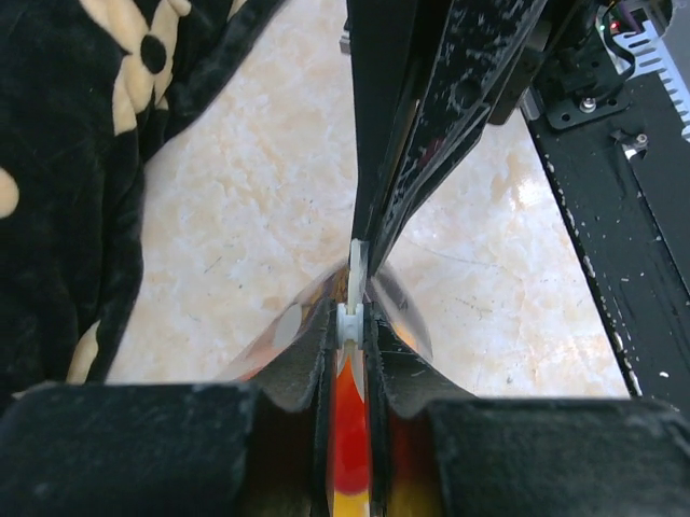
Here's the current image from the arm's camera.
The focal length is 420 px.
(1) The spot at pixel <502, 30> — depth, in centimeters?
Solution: 10.3cm
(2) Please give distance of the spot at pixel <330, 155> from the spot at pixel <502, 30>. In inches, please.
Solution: 13.0in
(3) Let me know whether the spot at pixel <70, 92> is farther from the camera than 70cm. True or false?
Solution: false
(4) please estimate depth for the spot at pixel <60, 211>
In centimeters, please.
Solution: 35.9cm
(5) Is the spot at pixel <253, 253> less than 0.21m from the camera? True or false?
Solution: false
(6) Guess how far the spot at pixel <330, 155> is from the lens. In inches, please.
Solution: 16.7in
